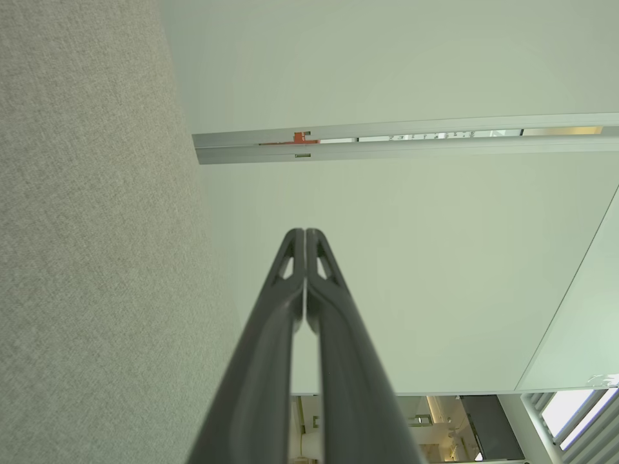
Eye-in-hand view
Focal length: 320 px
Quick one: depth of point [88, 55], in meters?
0.191
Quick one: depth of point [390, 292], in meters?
0.915
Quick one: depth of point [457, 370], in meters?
1.096
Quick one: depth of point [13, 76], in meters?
0.140
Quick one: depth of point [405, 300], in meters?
0.932
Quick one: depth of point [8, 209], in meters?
0.138
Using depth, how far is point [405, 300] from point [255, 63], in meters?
0.734
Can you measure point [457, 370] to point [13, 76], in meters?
1.279
